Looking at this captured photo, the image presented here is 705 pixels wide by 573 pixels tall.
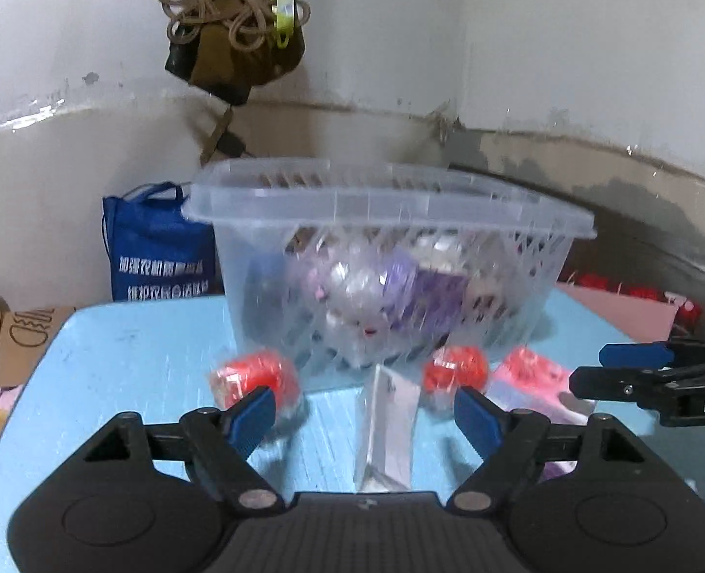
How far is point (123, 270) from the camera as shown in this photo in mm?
653

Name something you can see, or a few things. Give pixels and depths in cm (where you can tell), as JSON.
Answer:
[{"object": "clear packet", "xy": [388, 427]}, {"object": "light blue table", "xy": [121, 354], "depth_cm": 23.7}, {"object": "clear plastic basket", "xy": [388, 208]}, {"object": "blue bag", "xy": [155, 251], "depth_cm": 67.0}]

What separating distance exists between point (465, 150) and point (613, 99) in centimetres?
59.9

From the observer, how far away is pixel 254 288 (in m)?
0.182

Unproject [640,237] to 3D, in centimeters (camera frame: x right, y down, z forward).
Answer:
(78.1, -14.7, 75.7)

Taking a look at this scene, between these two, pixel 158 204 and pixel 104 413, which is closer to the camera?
pixel 104 413

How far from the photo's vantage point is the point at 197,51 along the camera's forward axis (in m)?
0.518

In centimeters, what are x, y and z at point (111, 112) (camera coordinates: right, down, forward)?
(-53.6, -39.6, 61.0)

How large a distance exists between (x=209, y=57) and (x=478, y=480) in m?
0.711

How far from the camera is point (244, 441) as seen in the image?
10.4 cm

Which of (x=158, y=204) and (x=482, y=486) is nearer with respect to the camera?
(x=482, y=486)

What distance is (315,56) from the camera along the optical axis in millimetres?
859

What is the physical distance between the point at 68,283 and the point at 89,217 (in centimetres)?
16.8

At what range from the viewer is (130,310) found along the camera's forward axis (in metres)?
0.294

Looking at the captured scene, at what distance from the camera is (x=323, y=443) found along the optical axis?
0.189 meters

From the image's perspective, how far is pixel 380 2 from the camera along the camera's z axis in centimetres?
87.9

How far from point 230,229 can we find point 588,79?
3.873ft

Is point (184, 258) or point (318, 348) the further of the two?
point (184, 258)
